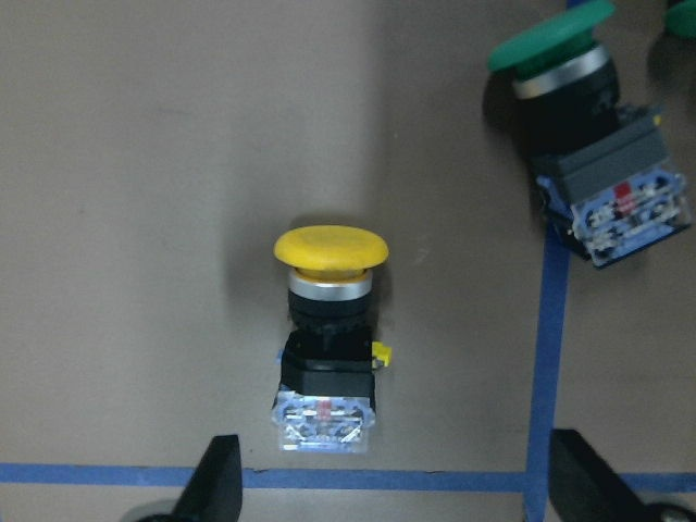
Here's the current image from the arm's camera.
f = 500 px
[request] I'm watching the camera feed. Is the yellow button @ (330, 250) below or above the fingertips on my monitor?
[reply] Above.
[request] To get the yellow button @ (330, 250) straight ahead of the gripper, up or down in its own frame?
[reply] Up.
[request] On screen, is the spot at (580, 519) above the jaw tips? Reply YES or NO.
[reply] NO.
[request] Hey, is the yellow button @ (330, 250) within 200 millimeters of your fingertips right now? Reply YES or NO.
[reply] YES.
